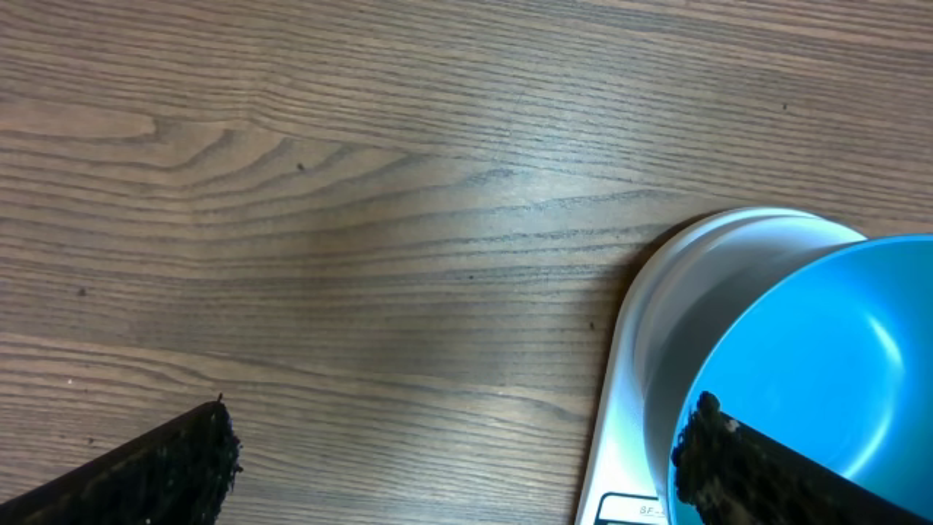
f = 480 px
From the end effector fingertips to the blue bowl @ (818,369) it is 21.9 centimeters.
In this image, the scale @ (744,238) sits on the gripper's right.
The along-axis distance from the fingertips to the scale @ (744,238) works out to 12.9 centimeters.
